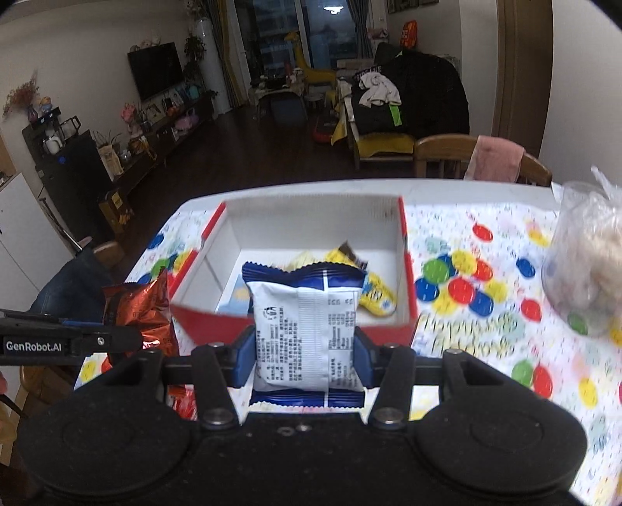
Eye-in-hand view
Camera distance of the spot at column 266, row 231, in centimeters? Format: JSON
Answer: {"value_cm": 48.2}
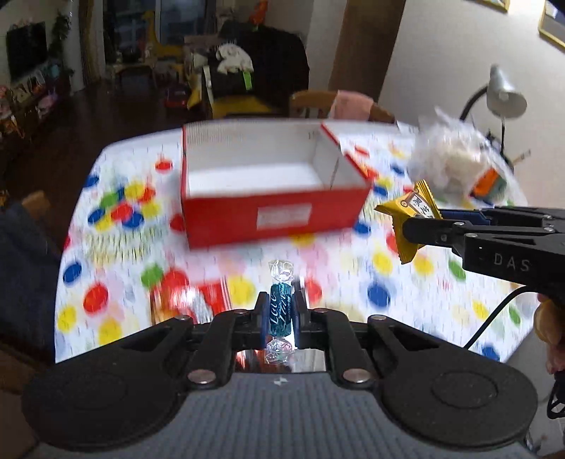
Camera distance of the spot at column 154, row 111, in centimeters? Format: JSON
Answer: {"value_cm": 232.2}
